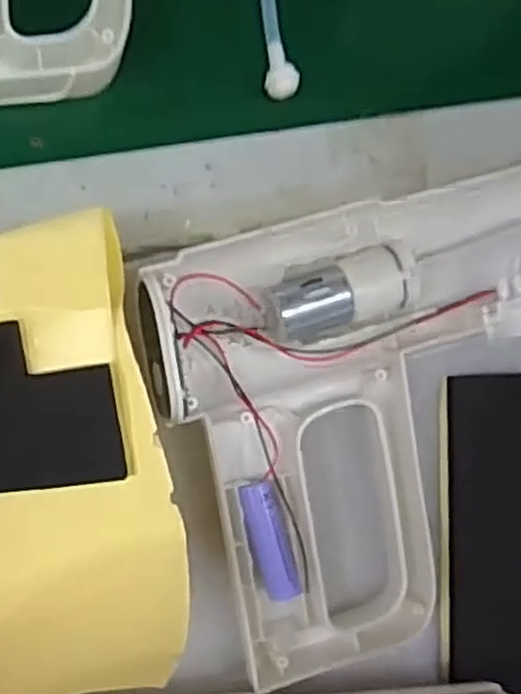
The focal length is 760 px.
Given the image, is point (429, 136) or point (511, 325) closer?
point (511, 325)

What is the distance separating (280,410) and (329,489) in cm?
5.1

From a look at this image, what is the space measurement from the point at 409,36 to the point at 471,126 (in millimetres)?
80

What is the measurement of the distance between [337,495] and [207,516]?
0.224 ft

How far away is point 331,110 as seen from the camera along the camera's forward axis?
44.6cm

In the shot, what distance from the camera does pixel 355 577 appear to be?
0.345 meters

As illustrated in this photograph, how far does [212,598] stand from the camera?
0.311 m

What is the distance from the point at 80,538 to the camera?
259 mm

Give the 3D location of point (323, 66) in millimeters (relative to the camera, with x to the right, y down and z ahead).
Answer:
(29, -144, 438)

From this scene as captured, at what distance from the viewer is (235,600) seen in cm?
31.2

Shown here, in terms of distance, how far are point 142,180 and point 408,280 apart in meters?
0.119

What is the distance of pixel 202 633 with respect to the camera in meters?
0.308

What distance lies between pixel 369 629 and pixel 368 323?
0.131m

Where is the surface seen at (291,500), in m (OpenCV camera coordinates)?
(0.012, 0.065, 0.316)

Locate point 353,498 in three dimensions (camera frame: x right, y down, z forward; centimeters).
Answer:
(4.1, 7.0, 35.0)

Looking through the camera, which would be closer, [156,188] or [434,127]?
[156,188]

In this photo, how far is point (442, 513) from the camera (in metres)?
0.362

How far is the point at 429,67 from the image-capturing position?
0.437m

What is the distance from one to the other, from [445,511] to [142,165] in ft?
0.679

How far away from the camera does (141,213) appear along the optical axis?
1.100 feet
